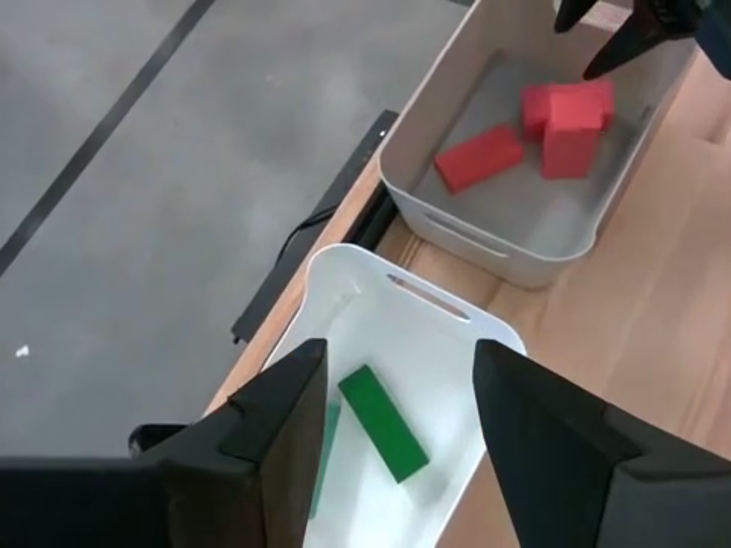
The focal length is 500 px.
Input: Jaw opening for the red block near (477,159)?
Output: 31 millimetres
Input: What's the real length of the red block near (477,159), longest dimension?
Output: 65 millimetres
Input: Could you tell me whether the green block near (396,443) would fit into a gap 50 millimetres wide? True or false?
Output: true
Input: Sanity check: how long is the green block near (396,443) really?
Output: 73 millimetres
